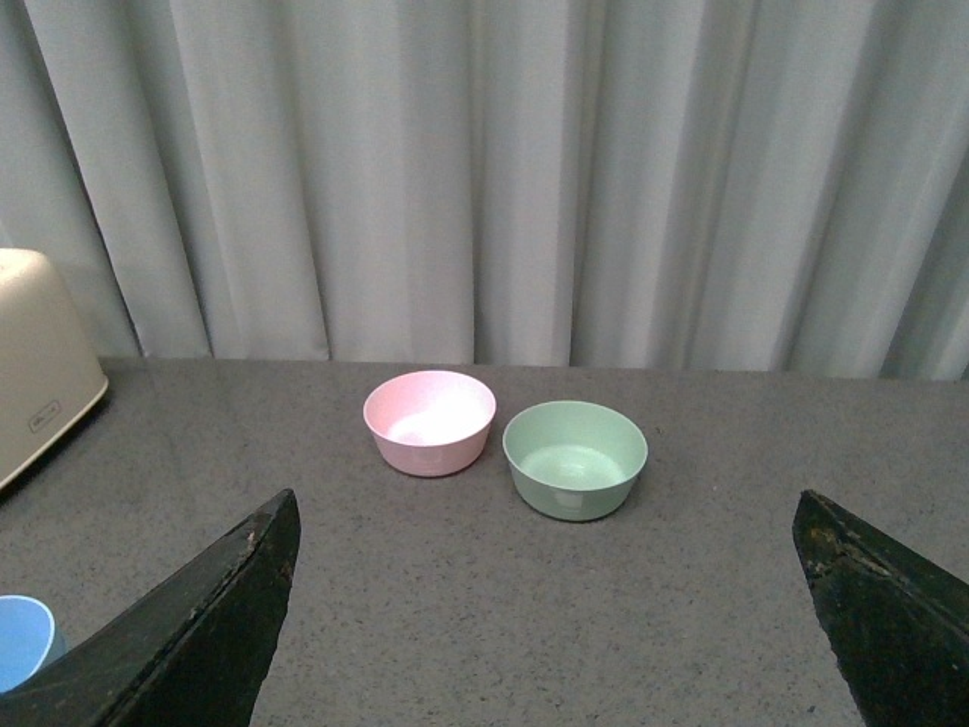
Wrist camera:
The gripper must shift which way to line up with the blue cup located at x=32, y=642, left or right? Left
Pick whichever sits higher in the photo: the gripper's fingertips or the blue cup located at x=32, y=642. The gripper's fingertips
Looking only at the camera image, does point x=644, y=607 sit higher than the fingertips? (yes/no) No
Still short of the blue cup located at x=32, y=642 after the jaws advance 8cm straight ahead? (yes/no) Yes
